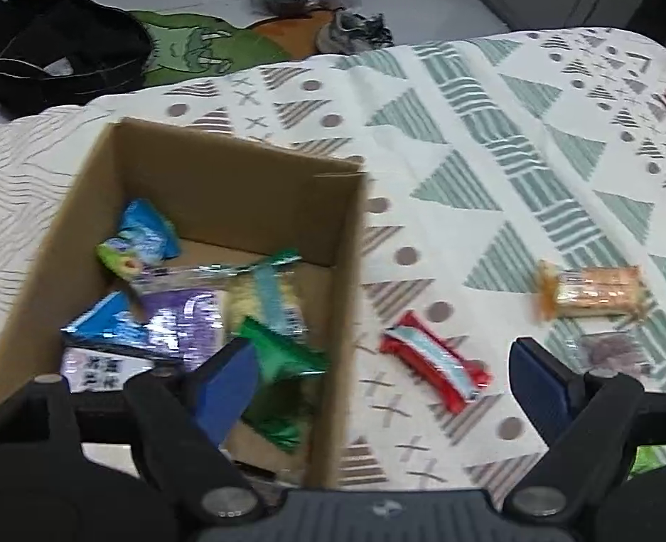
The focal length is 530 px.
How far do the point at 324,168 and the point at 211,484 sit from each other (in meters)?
0.24

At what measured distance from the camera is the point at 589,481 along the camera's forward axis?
2.51 inches

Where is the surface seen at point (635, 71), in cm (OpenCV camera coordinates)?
(40.2, -26.1, 58.4)

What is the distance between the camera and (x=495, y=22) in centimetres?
147.5

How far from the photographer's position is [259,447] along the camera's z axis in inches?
11.05

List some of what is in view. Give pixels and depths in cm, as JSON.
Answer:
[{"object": "red snack bar", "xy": [437, 362], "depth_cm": 31.6}, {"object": "patterned bedspread", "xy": [533, 145], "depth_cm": 46.6}, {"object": "orange cracker pack", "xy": [593, 291], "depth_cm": 35.7}]

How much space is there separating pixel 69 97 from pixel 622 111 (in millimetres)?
827

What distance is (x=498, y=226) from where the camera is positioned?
1.334 ft

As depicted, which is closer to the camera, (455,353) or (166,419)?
(166,419)

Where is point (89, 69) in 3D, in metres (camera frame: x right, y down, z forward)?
(-0.449, -0.350, 0.836)

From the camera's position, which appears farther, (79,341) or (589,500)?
(79,341)

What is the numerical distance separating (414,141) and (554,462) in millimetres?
403

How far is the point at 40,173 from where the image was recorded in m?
0.35

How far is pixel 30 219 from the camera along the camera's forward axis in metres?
0.33

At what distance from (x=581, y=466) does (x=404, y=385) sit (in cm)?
25.9

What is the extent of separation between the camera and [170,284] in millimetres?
290

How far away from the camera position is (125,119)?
27.7 centimetres

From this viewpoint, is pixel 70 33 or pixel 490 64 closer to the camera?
pixel 490 64
